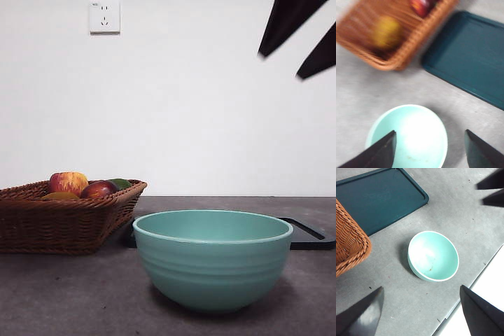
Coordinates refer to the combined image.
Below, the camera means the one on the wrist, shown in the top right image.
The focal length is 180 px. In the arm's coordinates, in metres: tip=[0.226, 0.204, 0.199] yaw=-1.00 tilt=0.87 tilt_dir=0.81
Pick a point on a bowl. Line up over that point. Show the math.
Bowl: pixel (430, 132)
Where the gripper would land: (459, 162)
Error right in the picture ≈ -0.046 m
Error up in the picture ≈ 0.049 m
Picture right, in the arm's axes = (cos(yaw), sin(yaw)) = (cos(-1.00), sin(-1.00)) = (0.540, -0.841)
Picture up, in the arm's axes = (-sin(yaw), cos(yaw)) = (0.841, 0.540)
Move = error right · picture right + error up · picture up = -0.046 · (0.540, -0.841) + 0.049 · (0.841, 0.540) = (0.016, 0.065) m
New position = tip + move = (0.226, 0.204) + (0.016, 0.065) = (0.242, 0.269) m
Length of the move = √(0.016² + 0.065²) = 0.067 m
Lined up already (within 0.02 m)? 0.067 ≥ 0.02, so no
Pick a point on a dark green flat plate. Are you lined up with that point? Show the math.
Dark green flat plate: pixel (497, 66)
Where the gripper would land: (459, 162)
Error right in the picture ≈ 0.082 m
Error up in the picture ≈ 0.164 m
Picture right, in the arm's axes = (cos(yaw), sin(yaw)) = (cos(-1.00), sin(-1.00)) = (0.540, -0.841)
Picture up, in the arm's axes = (-sin(yaw), cos(yaw)) = (0.841, 0.540)
Move = error right · picture right + error up · picture up = 0.082 · (0.540, -0.841) + 0.164 · (0.841, 0.540) = (0.182, 0.020) m
New position = tip + move = (0.226, 0.204) + (0.182, 0.020) = (0.408, 0.224) m
Length of the move = √(0.182² + 0.020²) = 0.183 m
Lined up (within 0.02 m)? 0.183 ≥ 0.02, so no
